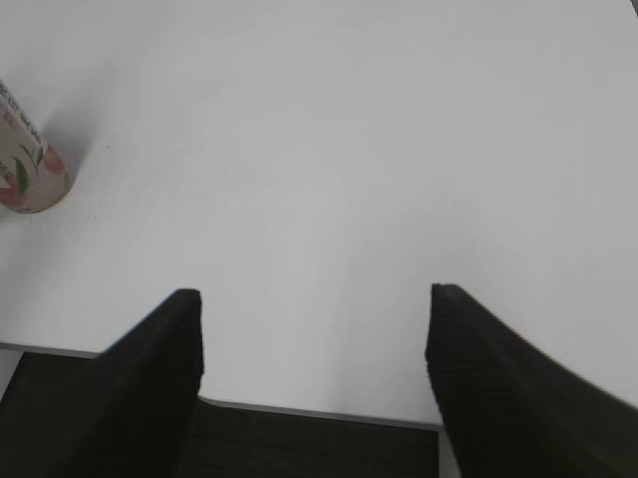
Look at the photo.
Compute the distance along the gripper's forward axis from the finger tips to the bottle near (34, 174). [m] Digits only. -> 0.291
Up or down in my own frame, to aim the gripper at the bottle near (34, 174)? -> down
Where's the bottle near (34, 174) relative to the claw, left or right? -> left
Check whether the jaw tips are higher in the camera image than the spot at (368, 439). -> yes
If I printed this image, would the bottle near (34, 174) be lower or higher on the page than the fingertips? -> higher
